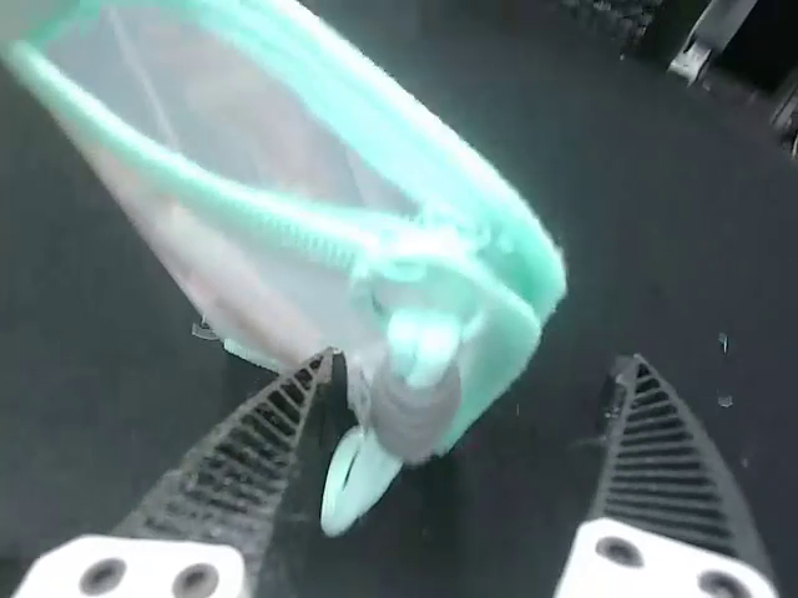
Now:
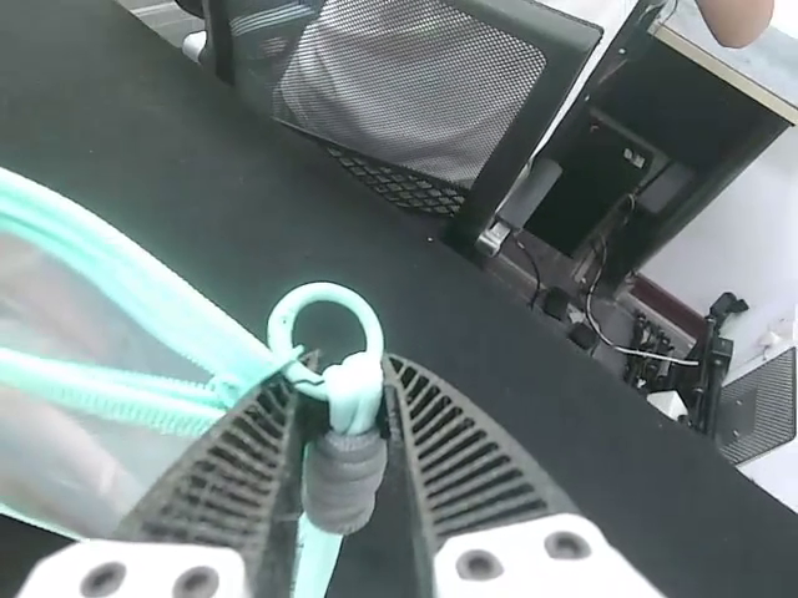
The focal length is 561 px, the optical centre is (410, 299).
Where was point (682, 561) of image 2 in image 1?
out of view
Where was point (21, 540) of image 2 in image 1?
[255, 384]
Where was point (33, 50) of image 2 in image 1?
out of view
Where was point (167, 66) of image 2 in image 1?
out of view
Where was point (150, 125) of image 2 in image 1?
out of view
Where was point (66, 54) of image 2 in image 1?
out of view
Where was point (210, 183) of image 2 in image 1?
[367, 38]
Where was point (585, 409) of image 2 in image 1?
out of view
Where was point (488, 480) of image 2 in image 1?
on the gripper
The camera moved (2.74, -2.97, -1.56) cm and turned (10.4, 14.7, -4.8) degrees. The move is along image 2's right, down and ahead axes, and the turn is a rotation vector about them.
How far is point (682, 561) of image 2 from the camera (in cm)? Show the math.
In image 1: out of view, so can't triangulate
Depth by eye: about 36.7 cm
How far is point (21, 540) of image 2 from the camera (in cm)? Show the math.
In image 1: (255, 384)
Lens distortion: small
Corrected for the turn = (255, 384) rotated by (-10.4, -14.7, 4.8) degrees = (59, 487)
Disparity in y = 487 - 540 = -53 px
Pixels from centre = 487 - 299 = 188 px
Depth = (focal length * move down - pixels from centre * move ahead) / disparity = (561 * (-2.97) - 188 * (-1.56)) / (-53) = (-1666.17 - (-293.28)) / (-53) = -1372.89 / (-53) = 25.9 cm
